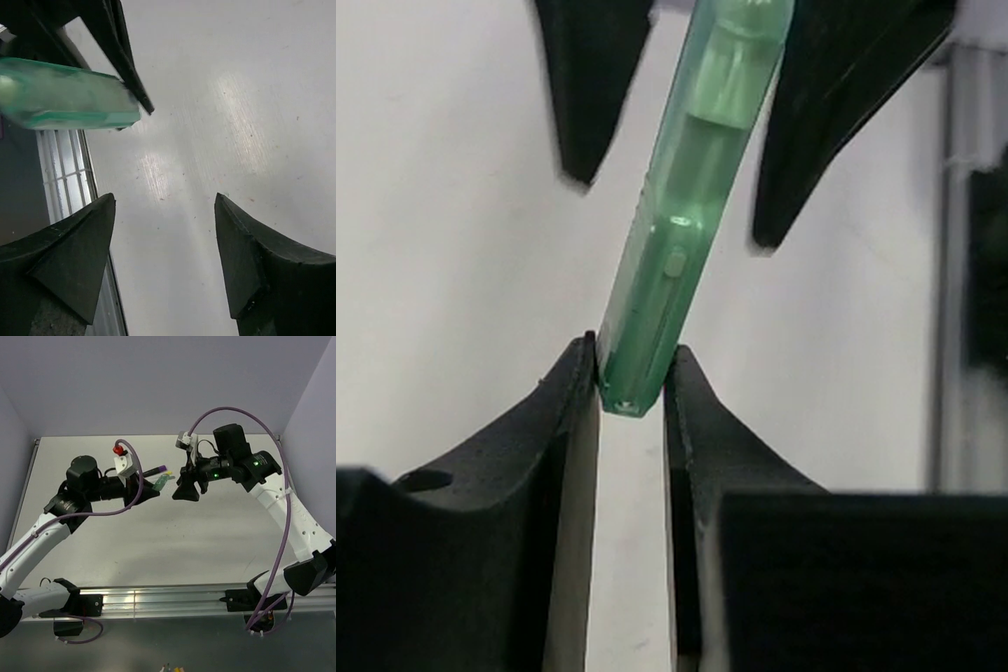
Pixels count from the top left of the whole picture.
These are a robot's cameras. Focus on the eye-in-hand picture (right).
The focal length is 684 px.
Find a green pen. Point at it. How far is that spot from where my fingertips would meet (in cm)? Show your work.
Where the fingertips would meet: at (637, 357), depth: about 14.9 cm
Green pen: at (694, 185), depth: about 10.3 cm
Forward = object depth - fingertip depth = 10.3 - 14.9 = -4.6 cm
Right of the fingertips: about 1.0 cm
Down from the fingertips: about -3.1 cm
Straight-line distance = sqrt(forward^2 + right^2 + down^2) = sqrt((-4.6)^2 + 1.0^2 + (-3.1)^2) = 5.6 cm
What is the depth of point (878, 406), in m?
0.484
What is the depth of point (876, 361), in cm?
50.3
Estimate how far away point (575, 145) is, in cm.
18.7
